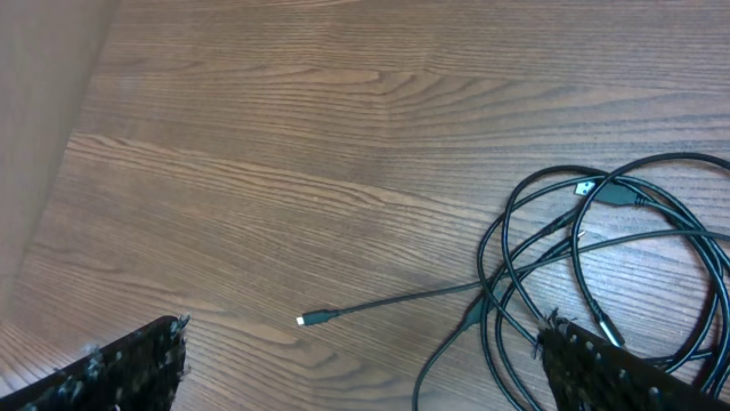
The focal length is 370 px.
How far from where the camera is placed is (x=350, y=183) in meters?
0.380

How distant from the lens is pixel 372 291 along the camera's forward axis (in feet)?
1.145

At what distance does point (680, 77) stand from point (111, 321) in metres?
0.643

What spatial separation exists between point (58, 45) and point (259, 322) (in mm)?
516

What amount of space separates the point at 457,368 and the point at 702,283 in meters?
0.190

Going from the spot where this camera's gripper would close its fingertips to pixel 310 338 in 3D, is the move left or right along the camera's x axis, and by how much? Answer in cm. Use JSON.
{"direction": "left", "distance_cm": 5.3}

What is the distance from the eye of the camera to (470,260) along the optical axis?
32.4cm

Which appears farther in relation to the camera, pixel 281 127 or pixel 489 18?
pixel 281 127

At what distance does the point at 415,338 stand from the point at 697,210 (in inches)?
9.47

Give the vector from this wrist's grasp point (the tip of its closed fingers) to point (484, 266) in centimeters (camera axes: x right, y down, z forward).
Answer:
(10.2, 1.8, 22.5)

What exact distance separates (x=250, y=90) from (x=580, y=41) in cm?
35.6

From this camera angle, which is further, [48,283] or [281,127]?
[48,283]

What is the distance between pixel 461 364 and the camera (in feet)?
1.018

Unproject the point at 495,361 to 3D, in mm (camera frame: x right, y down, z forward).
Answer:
(106, 127, 302)

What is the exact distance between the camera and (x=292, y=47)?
17.44 inches

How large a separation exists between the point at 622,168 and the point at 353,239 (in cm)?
23.8

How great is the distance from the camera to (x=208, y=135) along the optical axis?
461mm

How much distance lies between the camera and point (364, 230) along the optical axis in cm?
36.4

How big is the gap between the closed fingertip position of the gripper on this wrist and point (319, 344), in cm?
28.2

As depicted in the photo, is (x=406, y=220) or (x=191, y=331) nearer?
(x=406, y=220)

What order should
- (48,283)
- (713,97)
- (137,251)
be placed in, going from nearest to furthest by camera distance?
(713,97)
(137,251)
(48,283)

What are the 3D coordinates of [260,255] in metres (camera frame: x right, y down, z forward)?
(-0.114, 0.052, 0.399)

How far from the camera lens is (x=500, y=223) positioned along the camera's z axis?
323 millimetres

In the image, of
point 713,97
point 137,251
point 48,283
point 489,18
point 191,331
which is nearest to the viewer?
point 713,97

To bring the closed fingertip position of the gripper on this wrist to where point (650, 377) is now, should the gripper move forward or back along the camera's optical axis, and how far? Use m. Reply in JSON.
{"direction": "back", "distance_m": 0.030}

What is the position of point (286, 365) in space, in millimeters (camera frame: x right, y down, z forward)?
(-79, 156, 363)

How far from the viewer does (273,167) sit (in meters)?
0.417
